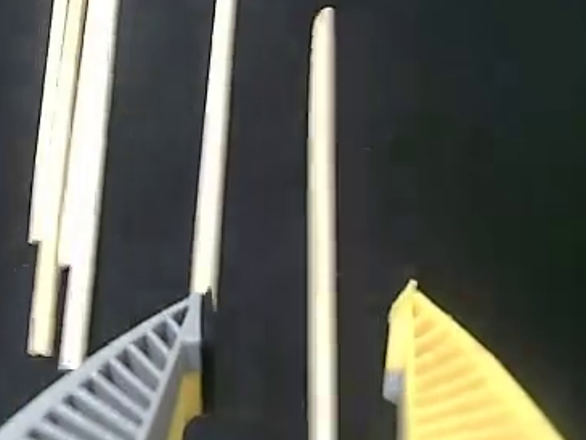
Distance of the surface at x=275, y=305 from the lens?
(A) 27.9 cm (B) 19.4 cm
A
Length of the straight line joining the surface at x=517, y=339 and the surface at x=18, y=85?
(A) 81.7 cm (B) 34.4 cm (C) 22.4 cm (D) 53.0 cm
C
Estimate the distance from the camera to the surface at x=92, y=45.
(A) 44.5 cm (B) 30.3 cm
B
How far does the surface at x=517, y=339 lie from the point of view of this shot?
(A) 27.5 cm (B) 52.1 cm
A
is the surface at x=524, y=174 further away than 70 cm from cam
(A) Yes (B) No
B
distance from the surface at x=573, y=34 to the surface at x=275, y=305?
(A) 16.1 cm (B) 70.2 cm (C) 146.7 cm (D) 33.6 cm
A
